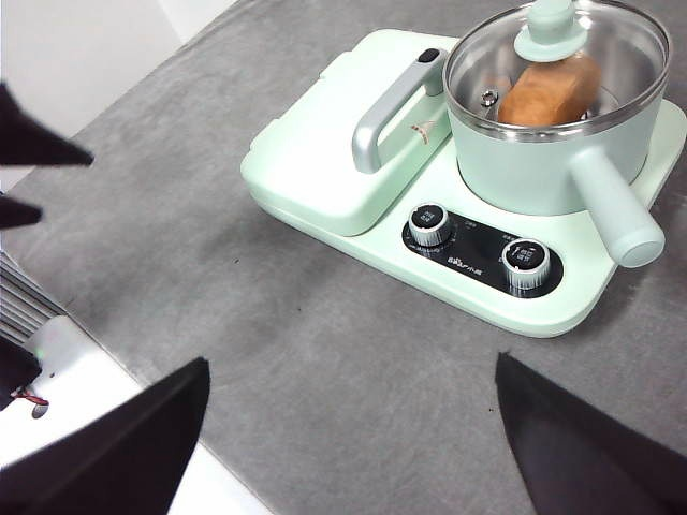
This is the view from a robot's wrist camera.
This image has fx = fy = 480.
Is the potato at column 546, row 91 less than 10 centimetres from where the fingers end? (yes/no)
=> No.
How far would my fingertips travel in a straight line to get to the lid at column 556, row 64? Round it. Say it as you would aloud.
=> Thirty-three centimetres.
